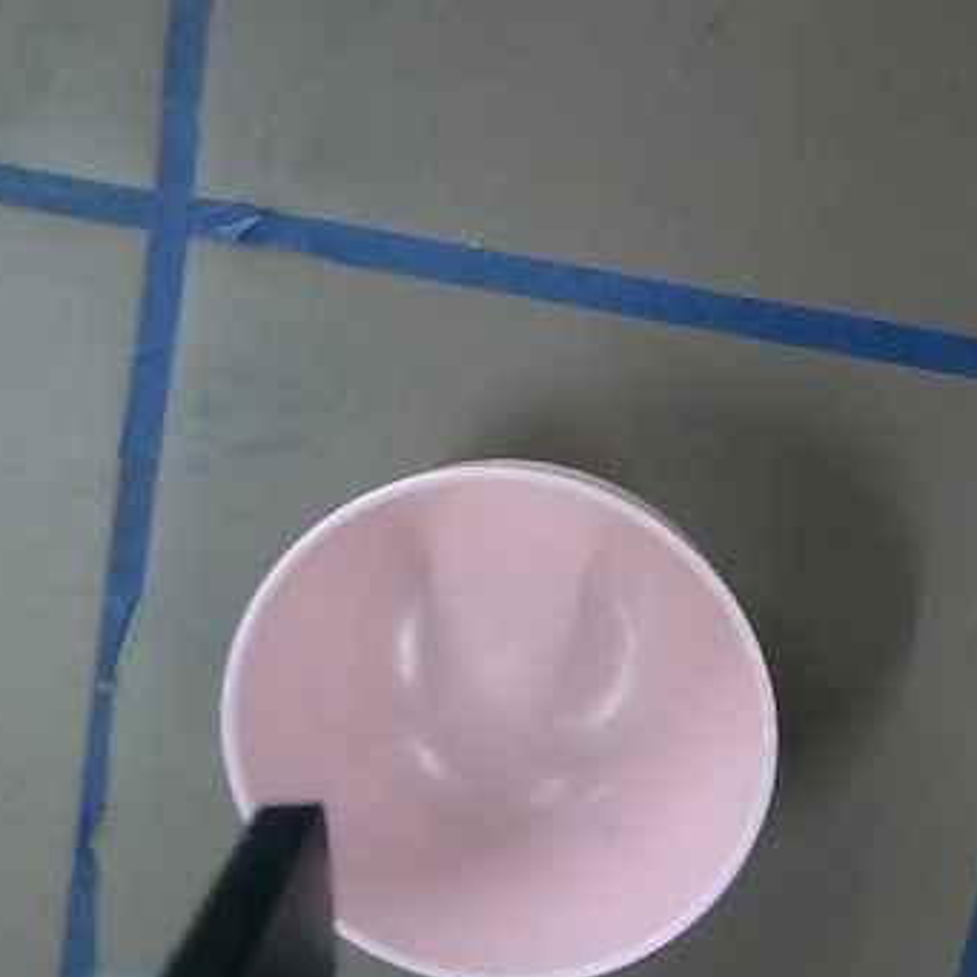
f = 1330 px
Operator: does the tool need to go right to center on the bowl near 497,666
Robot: No.
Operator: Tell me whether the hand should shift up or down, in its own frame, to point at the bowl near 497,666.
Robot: Down.
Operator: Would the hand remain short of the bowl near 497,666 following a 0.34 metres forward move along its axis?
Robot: No.
